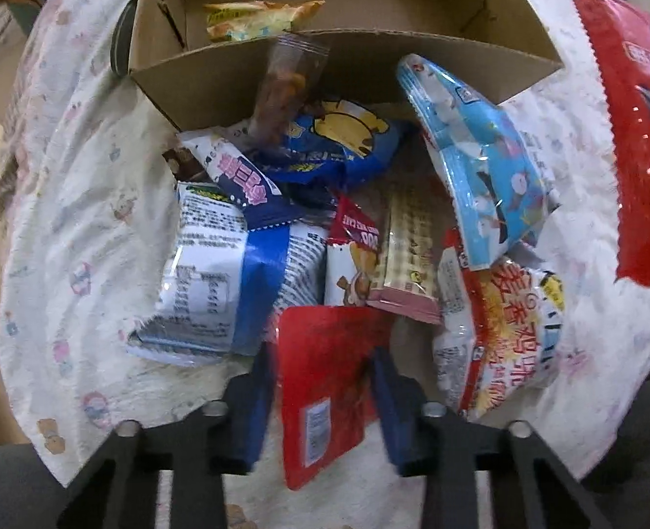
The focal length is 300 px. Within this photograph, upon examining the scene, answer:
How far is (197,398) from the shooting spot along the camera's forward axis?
14.4cm

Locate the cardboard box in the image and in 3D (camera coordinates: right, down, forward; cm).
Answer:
(204, 85), at (-6.4, -9.7, 13.1)

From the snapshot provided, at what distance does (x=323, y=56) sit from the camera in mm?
122

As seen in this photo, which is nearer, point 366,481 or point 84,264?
point 366,481

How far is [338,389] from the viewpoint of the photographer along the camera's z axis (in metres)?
0.105

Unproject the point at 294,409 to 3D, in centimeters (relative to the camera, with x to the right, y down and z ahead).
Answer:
(-1.0, 4.6, 8.7)

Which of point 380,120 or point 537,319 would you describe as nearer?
point 537,319

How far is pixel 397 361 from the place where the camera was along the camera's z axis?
0.153m

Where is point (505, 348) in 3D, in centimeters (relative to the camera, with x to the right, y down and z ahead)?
(7.8, 3.5, 11.0)

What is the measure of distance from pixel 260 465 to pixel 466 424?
0.400ft

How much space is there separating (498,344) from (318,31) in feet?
0.537

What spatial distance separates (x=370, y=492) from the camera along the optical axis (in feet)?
0.436

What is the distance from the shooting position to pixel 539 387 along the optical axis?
14.2 cm

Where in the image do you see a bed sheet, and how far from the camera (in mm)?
(76, 217), 168 mm

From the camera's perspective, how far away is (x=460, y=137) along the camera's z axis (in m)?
0.128

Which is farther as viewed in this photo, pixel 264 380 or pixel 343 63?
pixel 343 63

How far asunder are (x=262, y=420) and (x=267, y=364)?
0.070 ft

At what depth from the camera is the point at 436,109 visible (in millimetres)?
130

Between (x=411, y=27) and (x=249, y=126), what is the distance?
0.691 feet
